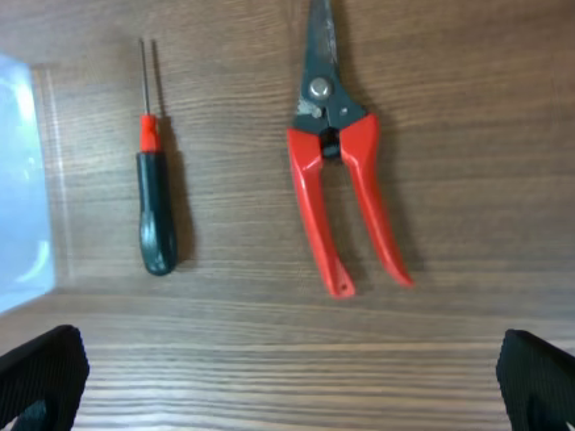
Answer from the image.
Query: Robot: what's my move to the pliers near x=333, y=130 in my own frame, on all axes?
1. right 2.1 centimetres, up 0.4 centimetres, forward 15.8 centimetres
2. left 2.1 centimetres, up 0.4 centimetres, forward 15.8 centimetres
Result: 1.
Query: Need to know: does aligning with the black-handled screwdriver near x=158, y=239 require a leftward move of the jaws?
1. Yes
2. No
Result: 1.
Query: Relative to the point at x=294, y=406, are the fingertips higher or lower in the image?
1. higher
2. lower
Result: 1.
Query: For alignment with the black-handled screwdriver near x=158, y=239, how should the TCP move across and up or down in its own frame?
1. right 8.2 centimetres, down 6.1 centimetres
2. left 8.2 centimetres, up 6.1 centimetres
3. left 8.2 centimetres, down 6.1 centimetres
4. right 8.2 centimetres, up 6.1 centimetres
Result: 3.
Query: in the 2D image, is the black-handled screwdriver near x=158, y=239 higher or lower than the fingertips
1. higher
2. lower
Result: 1.
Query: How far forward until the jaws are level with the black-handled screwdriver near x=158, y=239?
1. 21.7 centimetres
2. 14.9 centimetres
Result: 2.
